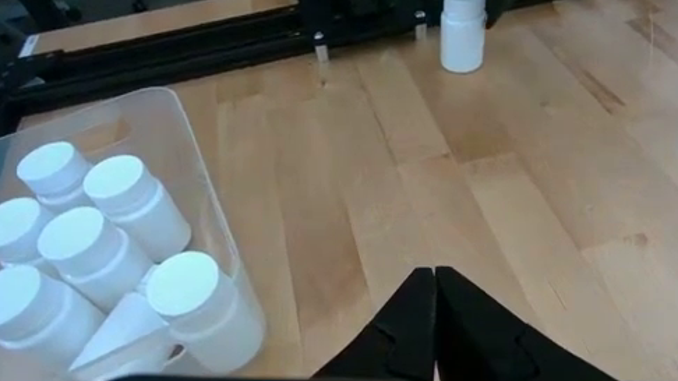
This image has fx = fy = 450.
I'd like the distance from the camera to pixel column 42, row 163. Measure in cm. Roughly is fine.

31 cm

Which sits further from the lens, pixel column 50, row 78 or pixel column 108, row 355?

pixel column 50, row 78

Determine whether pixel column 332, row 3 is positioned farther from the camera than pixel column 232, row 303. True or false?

true

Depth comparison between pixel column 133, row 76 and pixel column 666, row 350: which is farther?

pixel column 133, row 76

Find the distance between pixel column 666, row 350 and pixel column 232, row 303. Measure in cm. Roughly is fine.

24 cm

